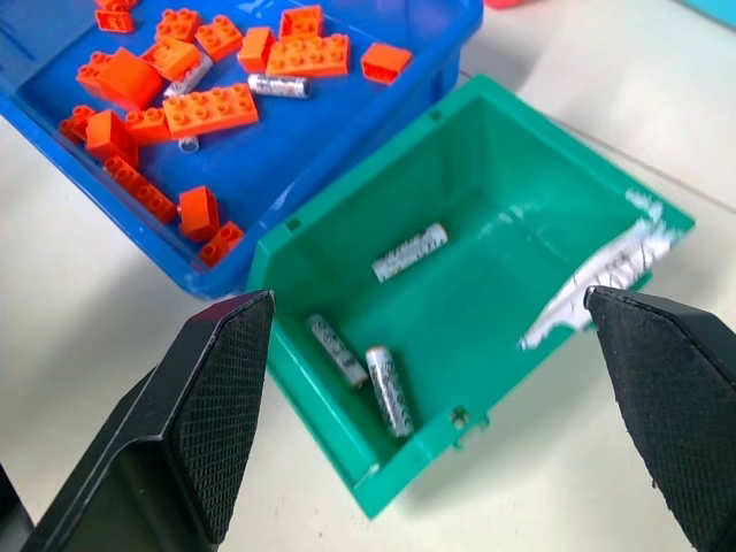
So how far away from us is the point at <330, 159> in this picture? Answer: 9.3 inches
The point at <352, 145> and the point at <110, 361>: how much farther off is the second one? Answer: 1.5 inches
Compare the depth of the point at <544, 121> and the point at <327, 63>. Which is farther? Answer: the point at <327, 63>
how far away is the point at <209, 209> from the camera in this shot Answer: 11.3 inches
5 inches: is the point at <192, 245> farther than that from the camera? Answer: yes
What distance is there between the point at <209, 209> and the point at <330, 159>? Answer: 3.8 inches
